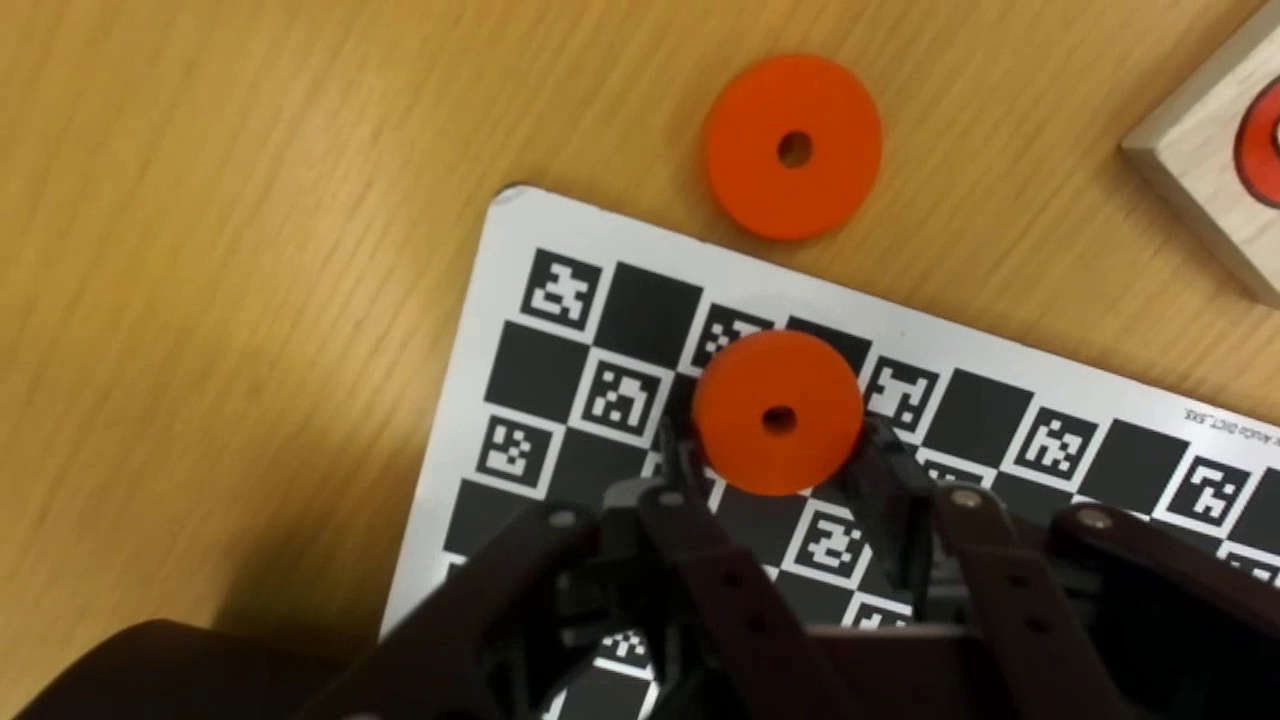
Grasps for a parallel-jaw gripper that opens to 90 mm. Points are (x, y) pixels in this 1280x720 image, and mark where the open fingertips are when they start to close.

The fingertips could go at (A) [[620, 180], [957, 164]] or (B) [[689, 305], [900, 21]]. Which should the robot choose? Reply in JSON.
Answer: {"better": "A", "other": "blocked"}

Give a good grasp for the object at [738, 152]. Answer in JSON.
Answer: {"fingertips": [[652, 178], [926, 111]]}

